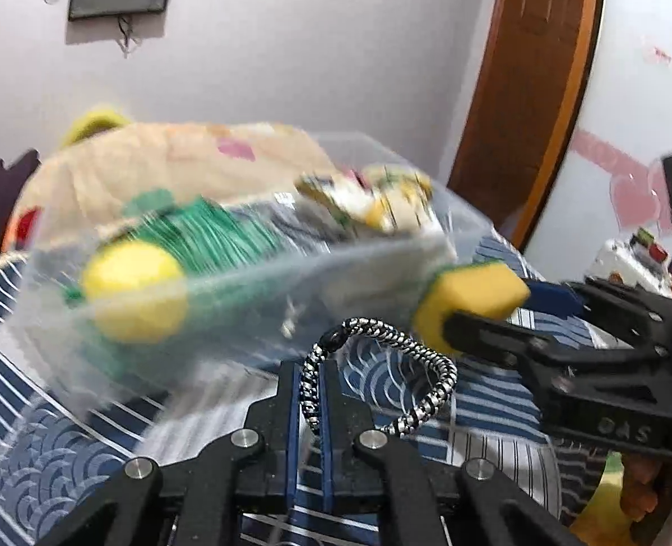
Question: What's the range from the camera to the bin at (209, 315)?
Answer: approx. 13.4 cm

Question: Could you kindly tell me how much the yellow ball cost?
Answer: I'm sorry, but I can't tell its price from a photo.

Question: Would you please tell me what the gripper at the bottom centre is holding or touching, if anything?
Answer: A black and white braided loop.

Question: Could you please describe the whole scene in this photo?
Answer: A clear plastic box holding a yellow ball, something green and some packaging sits on a blue and white patterned fabric in a room. In front of it, one black gripper has a black and white braided loop at its jaws, while another black gripper on the right has a yellow and green sponge. A light wall and a brown door are visible in the background.

